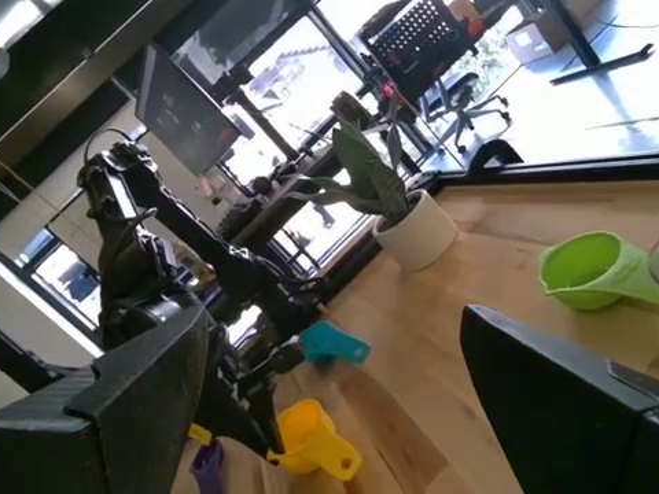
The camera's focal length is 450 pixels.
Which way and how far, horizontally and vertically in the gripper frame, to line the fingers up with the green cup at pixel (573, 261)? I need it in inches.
In the end effector's frame, pointing the fingers straight at the green cup at pixel (573, 261) calls for a shift of 8.9 inches to the right and 3.5 inches down.
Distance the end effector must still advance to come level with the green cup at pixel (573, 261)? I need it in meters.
Around 0.257 meters forward.
